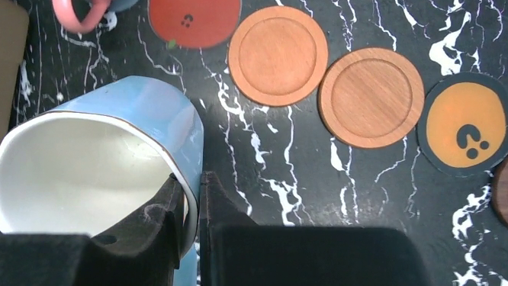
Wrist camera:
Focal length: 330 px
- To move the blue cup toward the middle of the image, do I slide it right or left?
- Right.
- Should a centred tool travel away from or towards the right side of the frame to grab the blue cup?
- Away from.
